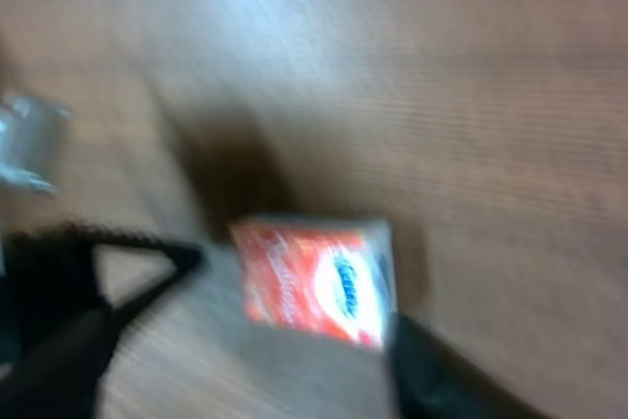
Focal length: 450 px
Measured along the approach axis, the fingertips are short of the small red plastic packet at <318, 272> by 0.090 meters.
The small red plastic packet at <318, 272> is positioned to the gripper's right.
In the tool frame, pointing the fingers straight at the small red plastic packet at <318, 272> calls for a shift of 0.031 meters to the right and 0.053 meters down.
